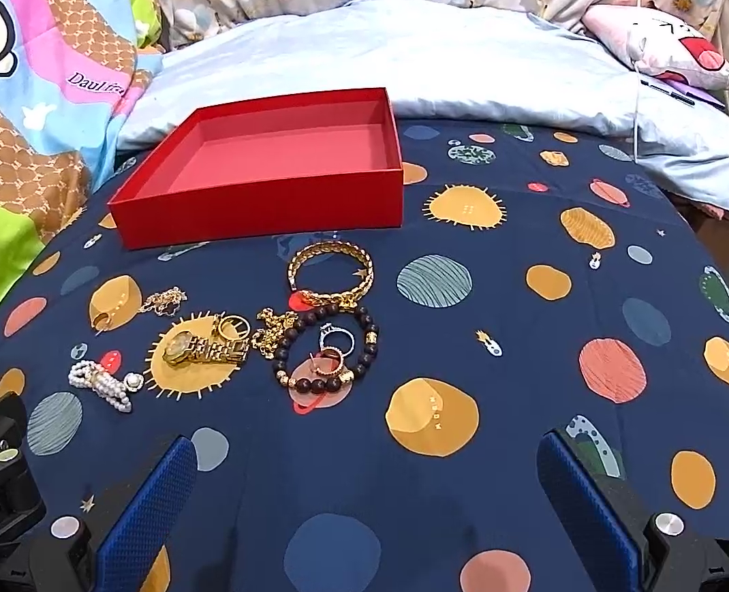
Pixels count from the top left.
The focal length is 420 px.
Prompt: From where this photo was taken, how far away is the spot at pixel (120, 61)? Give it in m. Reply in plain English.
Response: The estimated depth of the spot at pixel (120, 61) from the camera is 0.586 meters.

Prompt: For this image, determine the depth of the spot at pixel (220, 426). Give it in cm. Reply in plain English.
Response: The spot at pixel (220, 426) lies at roughly 20.5 centimeters from the camera.

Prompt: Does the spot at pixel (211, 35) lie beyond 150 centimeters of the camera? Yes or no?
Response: no

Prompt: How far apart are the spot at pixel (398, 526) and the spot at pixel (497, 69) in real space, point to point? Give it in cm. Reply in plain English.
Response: Between the spot at pixel (398, 526) and the spot at pixel (497, 69), the distance is 68.6 centimeters.

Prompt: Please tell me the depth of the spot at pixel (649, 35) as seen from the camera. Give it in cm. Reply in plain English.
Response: Relative to the camera, the spot at pixel (649, 35) sits at a depth of 72.8 centimeters.

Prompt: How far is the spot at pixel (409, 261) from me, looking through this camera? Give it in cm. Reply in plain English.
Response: In camera coordinates, the spot at pixel (409, 261) has a depth of 29.3 centimeters.

